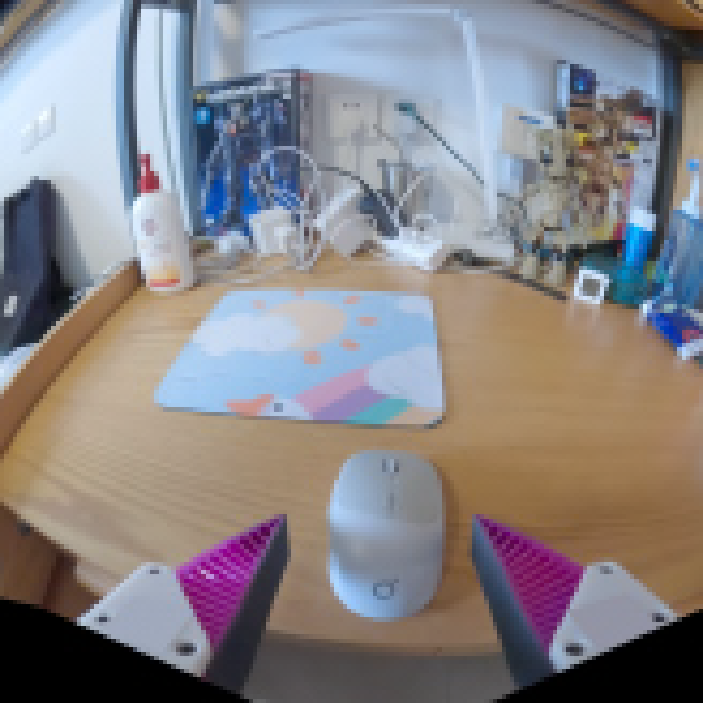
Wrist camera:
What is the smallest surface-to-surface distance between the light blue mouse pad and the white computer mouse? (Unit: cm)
5.5 centimetres
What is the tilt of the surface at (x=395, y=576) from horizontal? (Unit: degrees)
40°
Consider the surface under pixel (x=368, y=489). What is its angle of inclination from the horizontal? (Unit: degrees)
11°
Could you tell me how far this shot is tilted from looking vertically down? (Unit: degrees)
54°
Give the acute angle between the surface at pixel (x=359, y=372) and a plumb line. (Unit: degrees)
89°
